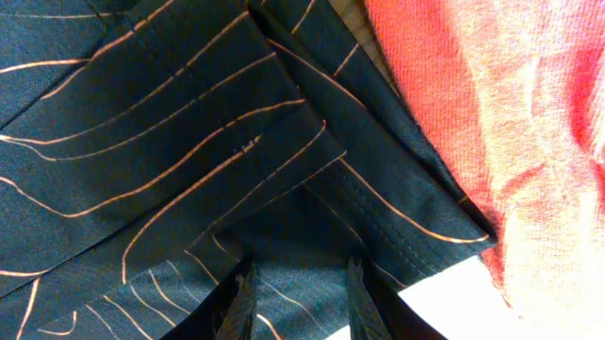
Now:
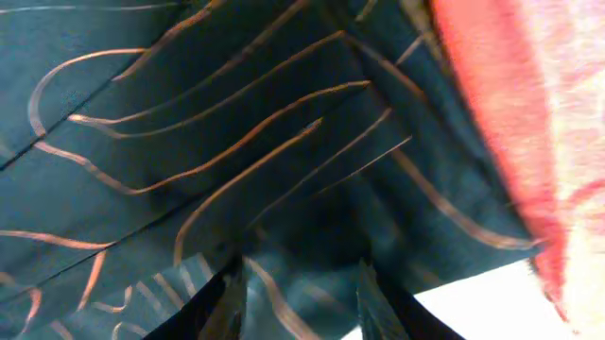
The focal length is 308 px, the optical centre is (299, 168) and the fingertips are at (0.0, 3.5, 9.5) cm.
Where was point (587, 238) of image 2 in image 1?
[521, 226]
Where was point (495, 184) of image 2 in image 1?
[443, 181]
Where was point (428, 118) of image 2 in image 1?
[370, 124]
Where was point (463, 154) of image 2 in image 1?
[408, 156]
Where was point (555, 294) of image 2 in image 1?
[499, 281]
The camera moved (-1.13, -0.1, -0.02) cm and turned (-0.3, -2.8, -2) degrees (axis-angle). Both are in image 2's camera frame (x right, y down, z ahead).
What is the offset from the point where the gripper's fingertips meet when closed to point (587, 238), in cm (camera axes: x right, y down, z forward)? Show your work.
Same point in image 1: (521, 226)
Lens distortion: small
Corrected for the turn = (521, 226) rotated by (0.3, 2.8, 2) degrees = (542, 235)
Shift in x = 542 - 587 = -45 px
Pixels from centre = 542 - 299 = 243 px
Depth = (focal length · move right - pixels from centre · move ahead) / shift = (308 · (-1.13) - 243 · (-0.02)) / (-45) = (-348.04 - (-4.86)) / (-45) = -343.18 / (-45) = 7.6 cm
Right of the camera = (x - centre x) · depth / focal length = (587 - 299) · 7.6 / 308 = 7.1 cm
Down from the camera = (y - centre y) · depth / focal length = (238 - 168) · 7.6 / 308 = 1.7 cm
Offset = (right, down, depth) - fingertips = (7.1, 1.7, 7.6) - (0.0, 3.5, 9.5) = (7.1, -1.8, -1.9) cm
Between the fingers? no
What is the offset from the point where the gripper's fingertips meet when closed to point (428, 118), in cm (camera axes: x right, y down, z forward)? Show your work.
Same point in image 1: (370, 124)
Lens distortion: small
Corrected for the turn = (370, 124) rotated by (0.3, 2.8, 2) degrees = (388, 125)
Shift in x = 388 - 428 = -40 px
Pixels from centre = 388 - 299 = 89 px
Depth = (focal length · move right - pixels from centre · move ahead) / shift = (308 · (-1.13) - 89 · (-0.02)) / (-40) = (-348.04 - (-1.78)) / (-40) = -346.26 / (-40) = 8.7 cm
Right of the camera = (x - centre x) · depth / focal length = (428 - 299) · 8.7 / 308 = 3.6 cm
Down from the camera = (y - centre y) · depth / focal length = (118 - 168) · 8.7 / 308 = -1.4 cm
Offset = (right, down, depth) - fingertips = (3.6, -1.4, 8.7) - (0.0, 3.5, 9.5) = (3.6, -4.9, -0.8) cm
Between the fingers? no
